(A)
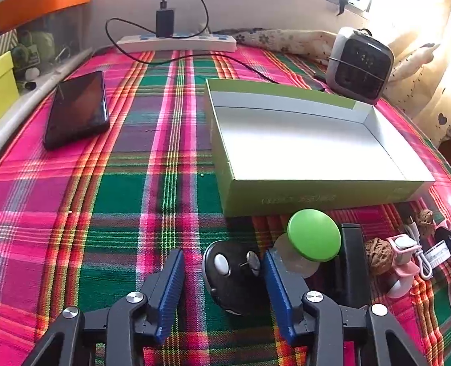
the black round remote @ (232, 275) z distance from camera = 104 millimetres
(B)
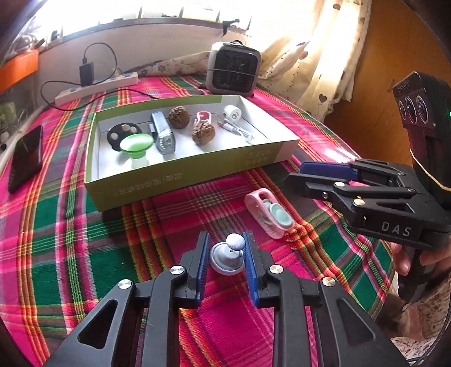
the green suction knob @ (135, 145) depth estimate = 137 millimetres
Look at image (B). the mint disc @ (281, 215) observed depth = 135 millimetres
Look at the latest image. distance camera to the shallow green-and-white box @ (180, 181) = 150 millimetres
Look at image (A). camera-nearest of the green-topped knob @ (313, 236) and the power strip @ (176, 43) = The green-topped knob
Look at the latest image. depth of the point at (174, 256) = 118 millimetres
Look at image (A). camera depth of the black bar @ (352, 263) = 108 millimetres
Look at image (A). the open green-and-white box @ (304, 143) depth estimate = 217 millimetres
